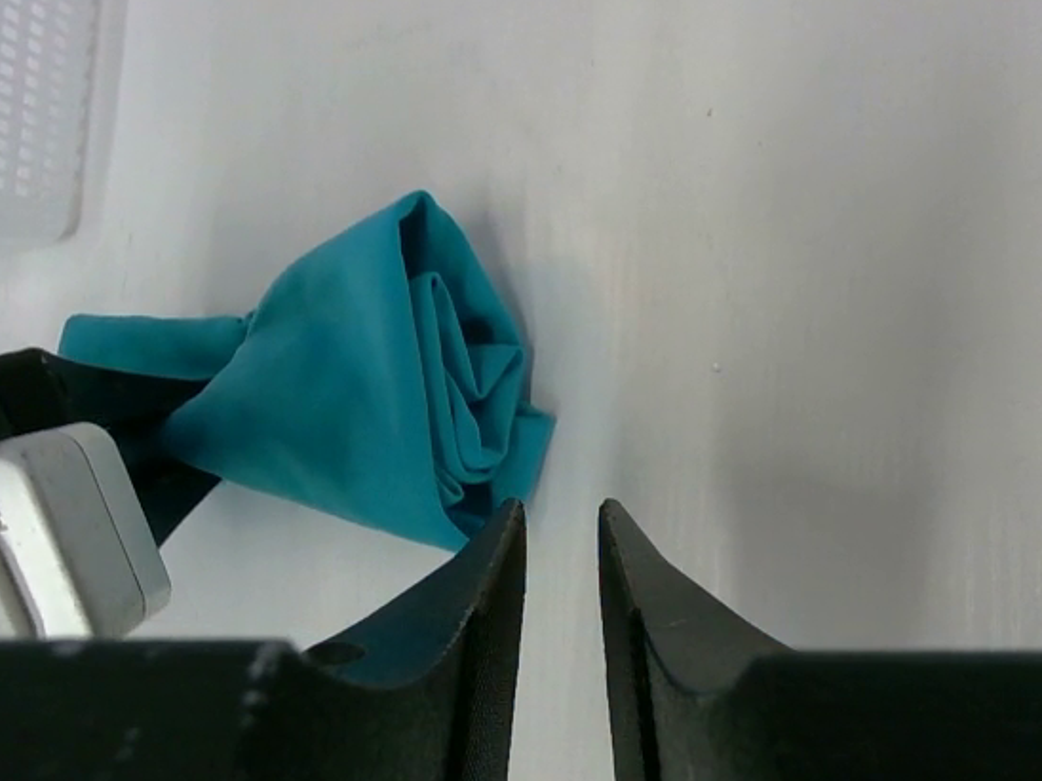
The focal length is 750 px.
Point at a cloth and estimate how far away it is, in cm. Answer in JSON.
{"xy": [360, 400], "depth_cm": 21.4}
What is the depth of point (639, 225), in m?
0.24
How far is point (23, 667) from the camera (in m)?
0.04
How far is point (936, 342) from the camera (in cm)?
18.5
